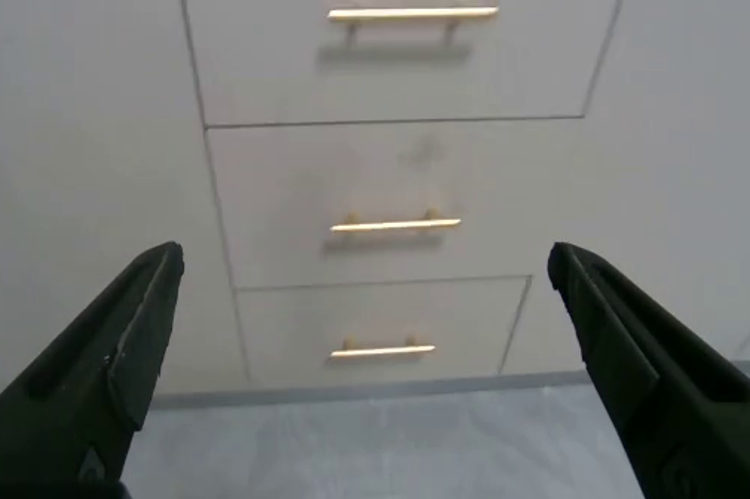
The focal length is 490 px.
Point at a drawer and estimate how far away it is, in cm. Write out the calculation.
Location: (294, 69)
Edge pixels: (198, 62), (597, 62)
Apparent size = 597 - 198 = 399 px
Actual size: about 38.8 cm
Distance = focal length * actual size / apparent size = 490 * 38.8 / 399 = 47.6 cm
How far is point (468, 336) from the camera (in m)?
0.716
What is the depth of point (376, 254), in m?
0.607
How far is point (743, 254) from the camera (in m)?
0.674
